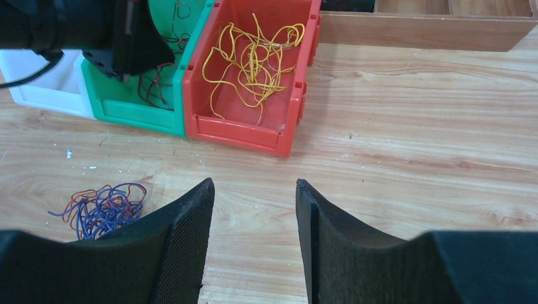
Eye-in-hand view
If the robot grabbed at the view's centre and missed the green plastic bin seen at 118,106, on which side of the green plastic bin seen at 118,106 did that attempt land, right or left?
right

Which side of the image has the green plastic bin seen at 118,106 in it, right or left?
left

